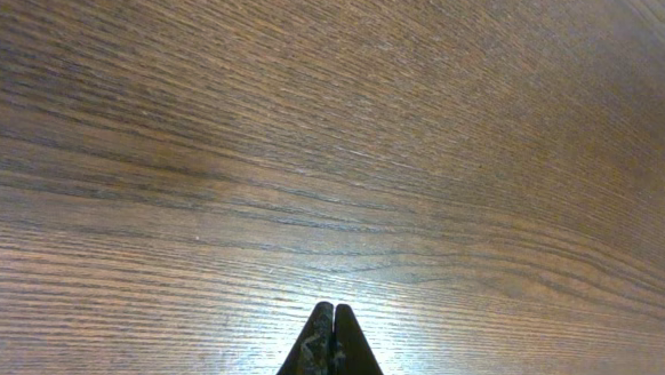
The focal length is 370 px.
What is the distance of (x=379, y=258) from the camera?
0.489 feet

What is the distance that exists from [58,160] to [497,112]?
0.536 feet

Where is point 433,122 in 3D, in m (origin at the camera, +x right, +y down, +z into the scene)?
(0.041, -0.026, 0.150)

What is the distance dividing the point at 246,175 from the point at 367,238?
54 mm

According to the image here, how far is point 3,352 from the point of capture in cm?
9.8

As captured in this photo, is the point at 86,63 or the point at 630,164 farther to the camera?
the point at 630,164

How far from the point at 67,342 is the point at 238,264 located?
50 mm

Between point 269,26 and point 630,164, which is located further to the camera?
point 630,164

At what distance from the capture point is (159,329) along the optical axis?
0.115 meters

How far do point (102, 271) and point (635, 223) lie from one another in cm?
30.3

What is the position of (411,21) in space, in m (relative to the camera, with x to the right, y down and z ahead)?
(0.030, -0.062, 0.138)

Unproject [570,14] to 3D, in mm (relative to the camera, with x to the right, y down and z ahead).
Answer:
(116, -85, 178)

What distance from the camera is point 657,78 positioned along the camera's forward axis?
0.739 feet

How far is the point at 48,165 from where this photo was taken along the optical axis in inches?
3.78

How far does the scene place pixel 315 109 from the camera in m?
0.126

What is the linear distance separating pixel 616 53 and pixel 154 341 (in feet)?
0.851

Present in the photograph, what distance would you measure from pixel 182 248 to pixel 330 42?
82 mm

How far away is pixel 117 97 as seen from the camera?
10.0cm

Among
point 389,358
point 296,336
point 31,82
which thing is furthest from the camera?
point 389,358

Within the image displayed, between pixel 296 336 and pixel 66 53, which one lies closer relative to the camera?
pixel 66 53

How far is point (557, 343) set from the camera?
0.223 meters

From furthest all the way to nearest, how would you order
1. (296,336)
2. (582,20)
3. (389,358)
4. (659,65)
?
(659,65)
(582,20)
(389,358)
(296,336)

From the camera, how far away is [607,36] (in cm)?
19.4
